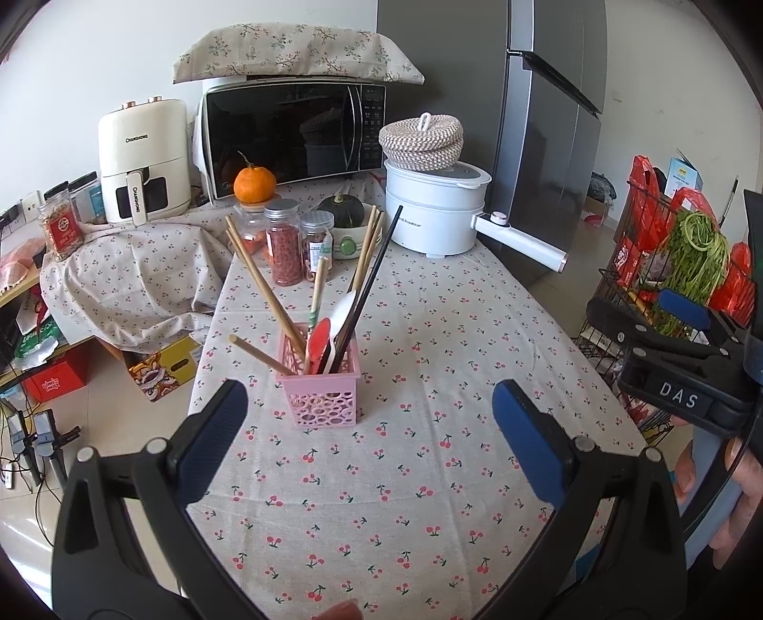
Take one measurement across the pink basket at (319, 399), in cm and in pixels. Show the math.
True size ≈ 7.2 cm
Edge pixels: (277, 379), (357, 382)
Size in the image = √((357 − 277)² + (382 − 379)²) = 80 px
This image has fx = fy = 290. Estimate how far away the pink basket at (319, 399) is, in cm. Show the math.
Distance from the camera = focal length × true size ÷ size in the image = 290 × 7.2 ÷ 80 = 26.1 cm
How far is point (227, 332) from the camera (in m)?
0.41
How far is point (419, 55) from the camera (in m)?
0.65
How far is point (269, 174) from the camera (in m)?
0.49
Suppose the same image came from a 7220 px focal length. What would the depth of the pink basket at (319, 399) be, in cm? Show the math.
Distance from the camera = focal length × true size ÷ size in the image = 7220 × 7.2 ÷ 80 = 649.8 cm
